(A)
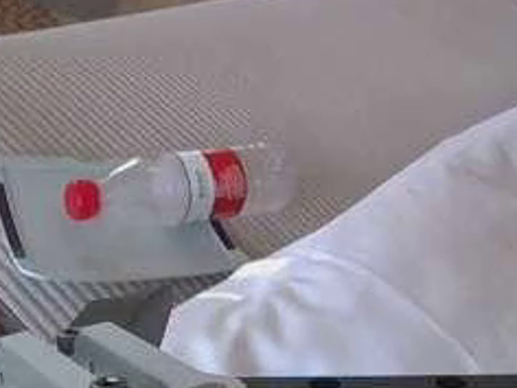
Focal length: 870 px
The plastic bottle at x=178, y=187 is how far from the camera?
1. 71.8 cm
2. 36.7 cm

1

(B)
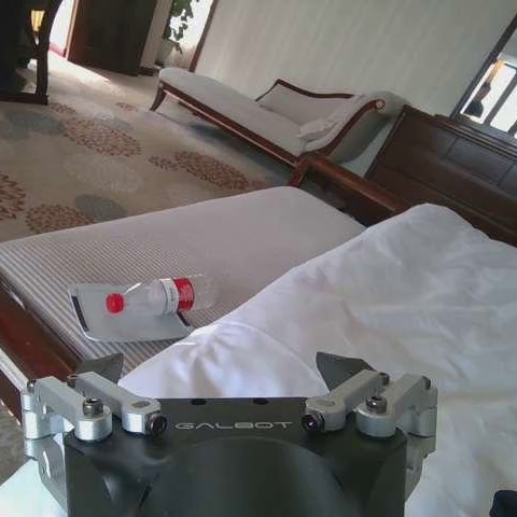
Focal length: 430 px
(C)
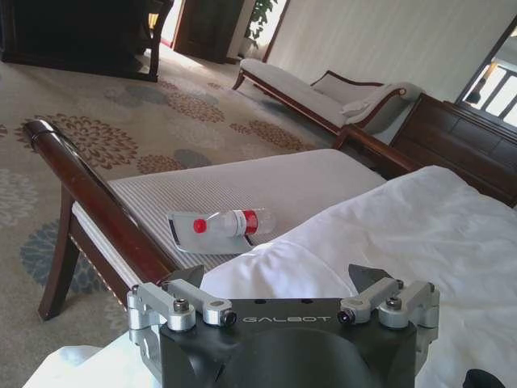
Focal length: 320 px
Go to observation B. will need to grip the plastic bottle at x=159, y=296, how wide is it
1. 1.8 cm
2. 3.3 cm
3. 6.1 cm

3

